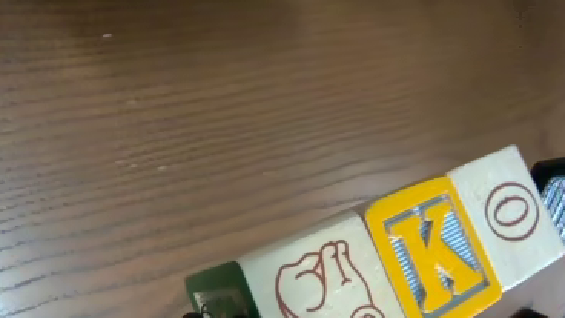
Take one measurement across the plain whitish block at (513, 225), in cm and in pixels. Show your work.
Physical size: about 2.8 cm
Edge pixels: (481, 158), (536, 273)
Size in pixels = sqrt((536 - 481)^2 + (273 - 158)^2) = 127 px
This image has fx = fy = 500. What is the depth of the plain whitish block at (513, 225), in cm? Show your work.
Depth = focal length * physical size / size in pixels = 500 * 2.8 / 127 = 11.0 cm
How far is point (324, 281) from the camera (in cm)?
8.6
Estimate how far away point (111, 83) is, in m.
0.183
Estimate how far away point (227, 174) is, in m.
0.227
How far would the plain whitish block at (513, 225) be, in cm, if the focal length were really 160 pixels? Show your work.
Depth = focal length * physical size / size in pixels = 160 * 2.8 / 127 = 3.5 cm
